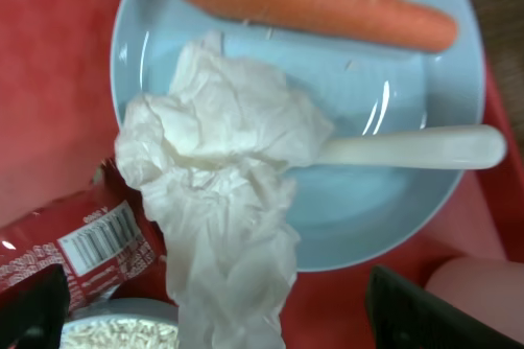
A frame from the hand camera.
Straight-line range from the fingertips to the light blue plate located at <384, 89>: 14.5 cm.
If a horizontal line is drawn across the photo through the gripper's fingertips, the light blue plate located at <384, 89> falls above it.
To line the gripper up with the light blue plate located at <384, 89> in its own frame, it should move 9.0 cm right and 2.7 cm up.
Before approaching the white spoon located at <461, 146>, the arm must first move 11.6 cm right and 0.8 cm up.
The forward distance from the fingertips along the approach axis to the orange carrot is 10.1 cm.
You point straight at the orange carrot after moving 4.9 cm right and 6.9 cm up.
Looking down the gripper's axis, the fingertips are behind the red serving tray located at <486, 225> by 9.0 cm.
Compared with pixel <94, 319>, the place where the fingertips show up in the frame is higher.
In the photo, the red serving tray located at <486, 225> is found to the right of the gripper.
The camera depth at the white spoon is 16.0 cm.
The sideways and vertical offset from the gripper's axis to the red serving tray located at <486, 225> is 15.7 cm right and 4.7 cm down.
